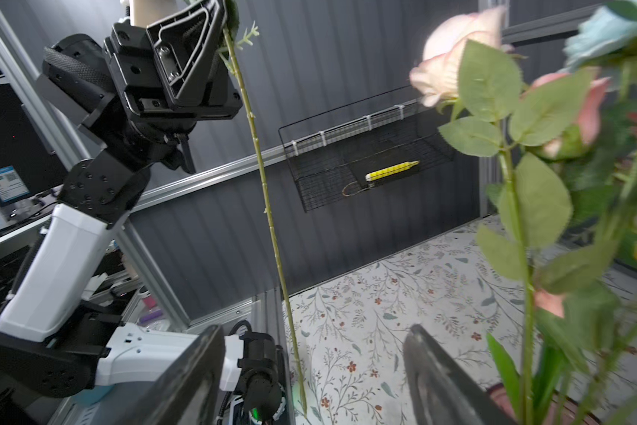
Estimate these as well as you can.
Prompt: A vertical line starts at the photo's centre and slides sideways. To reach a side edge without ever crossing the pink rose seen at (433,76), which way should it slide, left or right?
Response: left

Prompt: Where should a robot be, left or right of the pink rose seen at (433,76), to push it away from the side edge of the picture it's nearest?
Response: right

